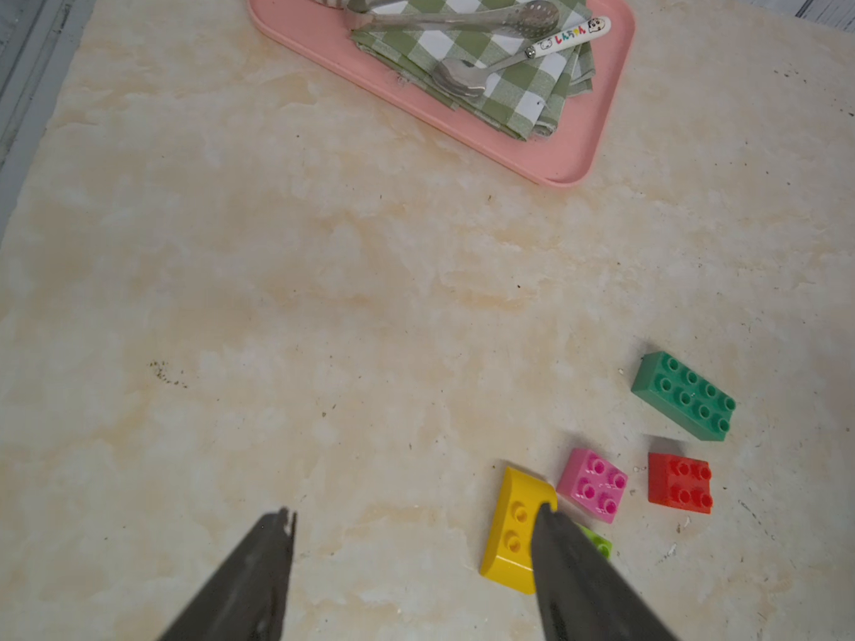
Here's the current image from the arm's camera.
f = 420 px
Going left to right through the image, is the yellow brick at (524, 492) the first of the dark green brick at (671, 387) and the yellow brick at (524, 492) you would count? Answer: yes
Suppose the yellow brick at (524, 492) slid a tiny bit left within the picture. Would its on-screen distance from the dark green brick at (671, 387) grow? Answer: yes
Ranking the objects by how close they appear to the image's bottom edge, closest first, does the dark green brick at (671, 387) rank above the yellow brick at (524, 492)? Answer: no
Which side of the pink brick at (591, 482) do I nudge, right or left, so it ends up closer to the middle of the image? Answer: right
